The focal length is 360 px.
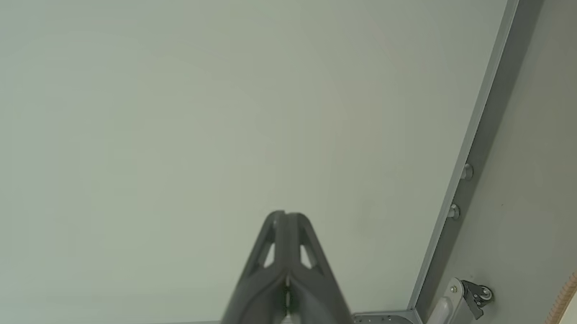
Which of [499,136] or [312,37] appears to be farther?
[499,136]

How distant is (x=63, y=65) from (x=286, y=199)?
1.453 ft

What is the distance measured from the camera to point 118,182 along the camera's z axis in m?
0.637

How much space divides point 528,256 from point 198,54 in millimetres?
659

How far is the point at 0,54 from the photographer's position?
0.515 metres

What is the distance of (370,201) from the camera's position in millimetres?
732

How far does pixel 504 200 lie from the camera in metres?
0.685

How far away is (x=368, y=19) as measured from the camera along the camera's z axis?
571mm

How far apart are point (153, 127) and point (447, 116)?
0.525 metres

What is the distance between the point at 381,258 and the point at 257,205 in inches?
12.90

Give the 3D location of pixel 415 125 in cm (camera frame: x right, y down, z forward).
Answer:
(23.3, -6.6, 66.3)

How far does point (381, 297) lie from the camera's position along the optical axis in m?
0.875

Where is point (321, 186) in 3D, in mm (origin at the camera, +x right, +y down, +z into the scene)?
(65, 50, 702)

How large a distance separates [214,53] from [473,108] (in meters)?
0.466

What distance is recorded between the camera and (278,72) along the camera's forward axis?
23.37 inches

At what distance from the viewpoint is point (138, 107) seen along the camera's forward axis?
0.584 m

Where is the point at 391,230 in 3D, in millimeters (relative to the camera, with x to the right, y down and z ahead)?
(226, 151, 773)

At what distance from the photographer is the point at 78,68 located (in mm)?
542

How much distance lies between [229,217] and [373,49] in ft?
1.338

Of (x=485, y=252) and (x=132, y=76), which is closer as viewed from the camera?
(x=132, y=76)
